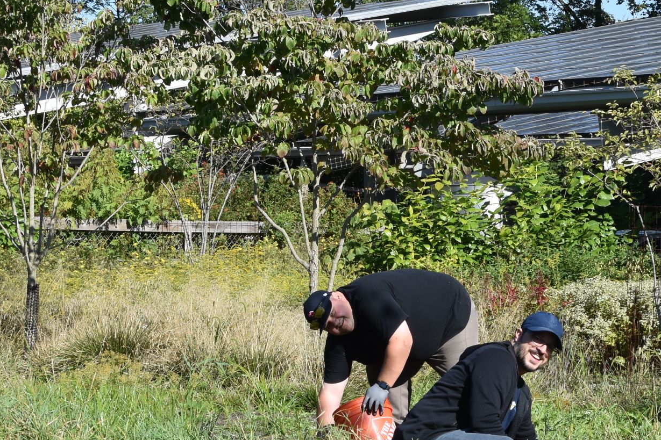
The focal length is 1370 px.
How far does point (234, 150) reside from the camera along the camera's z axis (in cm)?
1912

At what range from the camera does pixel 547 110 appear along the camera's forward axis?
2105 centimetres

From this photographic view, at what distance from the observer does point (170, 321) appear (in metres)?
11.5

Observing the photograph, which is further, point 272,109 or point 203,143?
point 203,143

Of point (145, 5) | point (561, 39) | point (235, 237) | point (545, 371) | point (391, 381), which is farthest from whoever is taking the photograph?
point (561, 39)

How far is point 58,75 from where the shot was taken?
39.9 feet

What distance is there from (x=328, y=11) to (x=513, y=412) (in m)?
6.35

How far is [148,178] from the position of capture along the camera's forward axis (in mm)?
11806

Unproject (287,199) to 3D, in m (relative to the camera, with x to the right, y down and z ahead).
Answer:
(-0.67, -0.31, 21.72)

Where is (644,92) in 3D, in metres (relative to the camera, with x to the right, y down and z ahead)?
(3.72, -1.51, 16.17)

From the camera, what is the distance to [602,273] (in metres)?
14.2

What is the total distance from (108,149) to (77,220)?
1659 mm

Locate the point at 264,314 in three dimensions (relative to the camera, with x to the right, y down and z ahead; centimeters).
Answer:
(-55, 79, 1153)

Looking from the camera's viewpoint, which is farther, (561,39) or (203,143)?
(561,39)

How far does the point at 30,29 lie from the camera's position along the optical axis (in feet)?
39.0

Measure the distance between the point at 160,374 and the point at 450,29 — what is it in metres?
3.80

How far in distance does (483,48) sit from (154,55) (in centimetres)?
284

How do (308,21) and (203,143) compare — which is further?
(203,143)

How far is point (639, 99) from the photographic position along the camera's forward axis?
12063mm

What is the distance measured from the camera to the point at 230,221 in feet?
66.2

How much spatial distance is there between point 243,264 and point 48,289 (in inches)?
89.9

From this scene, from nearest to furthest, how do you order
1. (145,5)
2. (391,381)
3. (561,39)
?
1. (391,381)
2. (145,5)
3. (561,39)

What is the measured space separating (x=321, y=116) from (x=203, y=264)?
4.25 m
